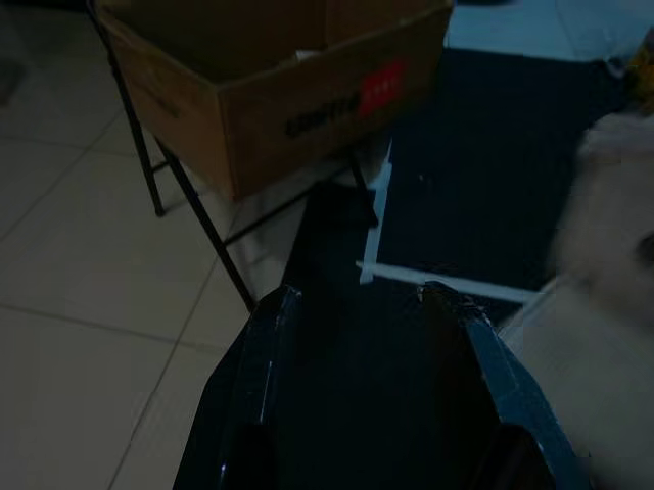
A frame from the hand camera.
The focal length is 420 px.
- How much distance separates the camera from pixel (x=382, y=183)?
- 114.4 cm.
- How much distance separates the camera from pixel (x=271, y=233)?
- 102.0 cm.
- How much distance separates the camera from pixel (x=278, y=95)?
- 48.1 cm.
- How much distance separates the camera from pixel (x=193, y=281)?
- 93.0 cm.
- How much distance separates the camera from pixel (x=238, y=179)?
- 52.2 cm.
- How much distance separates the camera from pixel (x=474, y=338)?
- 7.7 cm.
